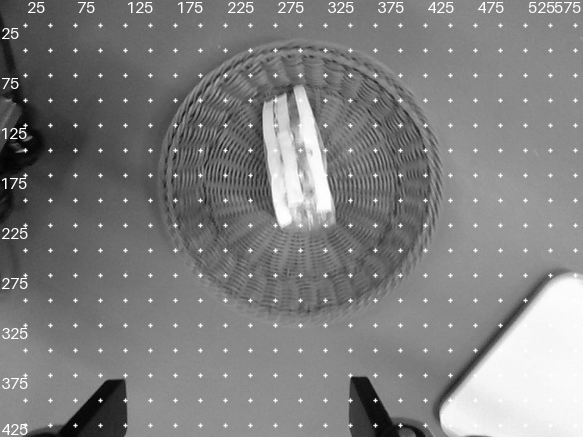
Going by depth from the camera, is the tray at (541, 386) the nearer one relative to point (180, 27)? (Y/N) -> N.
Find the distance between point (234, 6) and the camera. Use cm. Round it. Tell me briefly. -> About 41 cm.
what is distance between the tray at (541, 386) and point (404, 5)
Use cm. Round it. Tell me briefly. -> I'd say 50 cm.
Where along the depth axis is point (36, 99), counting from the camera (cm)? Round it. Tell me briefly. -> Approximately 43 cm.
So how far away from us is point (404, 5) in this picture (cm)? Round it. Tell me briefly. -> Maybe 40 cm.
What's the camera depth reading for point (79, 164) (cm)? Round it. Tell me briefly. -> The camera is 45 cm from point (79, 164).
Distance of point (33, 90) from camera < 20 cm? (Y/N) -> N.
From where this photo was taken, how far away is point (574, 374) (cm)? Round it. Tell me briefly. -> Depth: 49 cm.
